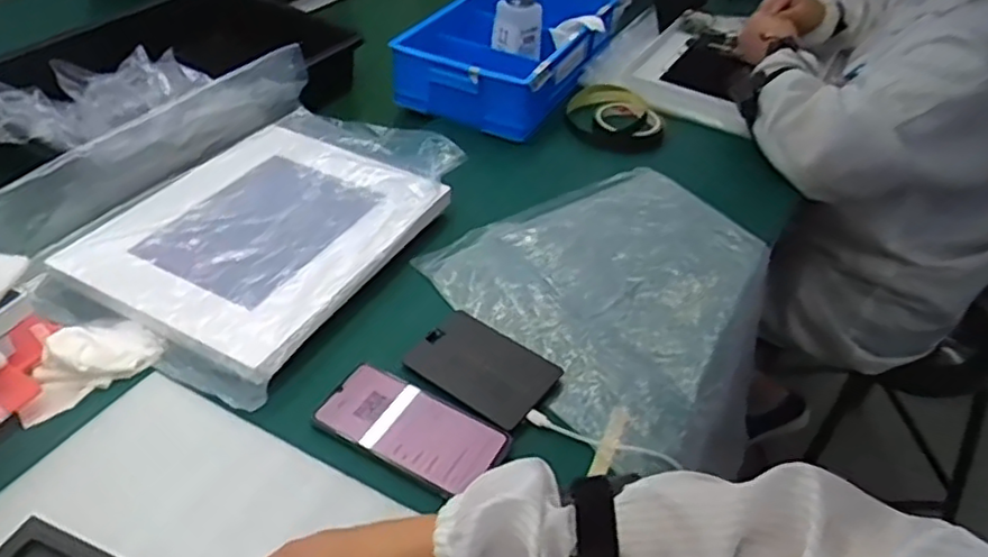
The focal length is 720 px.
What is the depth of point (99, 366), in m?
0.575
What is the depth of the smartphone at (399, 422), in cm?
57.0
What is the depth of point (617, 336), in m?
0.696
